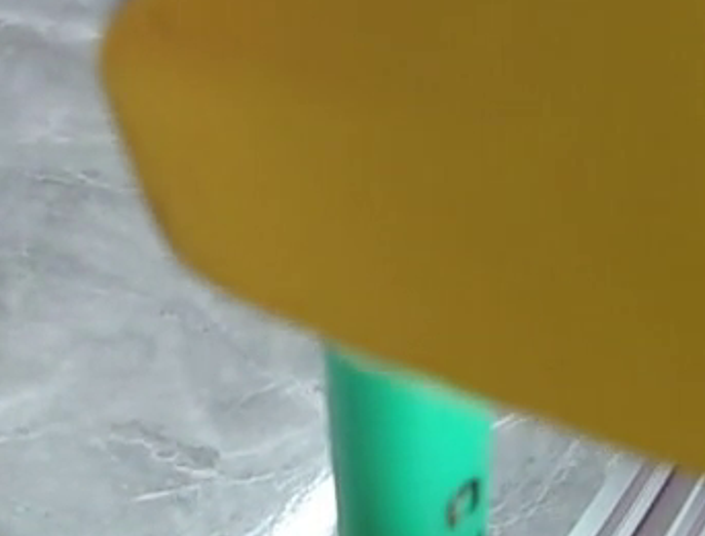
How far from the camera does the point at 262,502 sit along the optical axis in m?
0.239

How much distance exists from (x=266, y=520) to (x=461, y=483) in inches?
7.00

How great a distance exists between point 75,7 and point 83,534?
0.472 feet

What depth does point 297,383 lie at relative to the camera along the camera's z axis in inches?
9.83

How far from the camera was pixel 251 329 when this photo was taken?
0.245 m

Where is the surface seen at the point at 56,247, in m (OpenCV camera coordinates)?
(-0.078, -0.004, 0.218)

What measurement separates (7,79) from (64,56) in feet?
0.060

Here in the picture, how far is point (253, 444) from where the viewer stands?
0.786ft

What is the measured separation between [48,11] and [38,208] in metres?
0.056

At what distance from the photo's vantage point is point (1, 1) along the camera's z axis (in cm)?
21.6

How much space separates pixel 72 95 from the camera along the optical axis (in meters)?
0.225

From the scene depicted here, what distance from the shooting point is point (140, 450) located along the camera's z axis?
0.222 metres

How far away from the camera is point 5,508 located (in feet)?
0.658

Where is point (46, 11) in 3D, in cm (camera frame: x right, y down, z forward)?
(-8.7, -6.9, 22.3)

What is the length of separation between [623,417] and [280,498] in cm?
21.6

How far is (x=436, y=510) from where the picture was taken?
7.2cm

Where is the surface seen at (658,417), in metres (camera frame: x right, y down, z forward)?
(0.013, 0.007, 0.035)
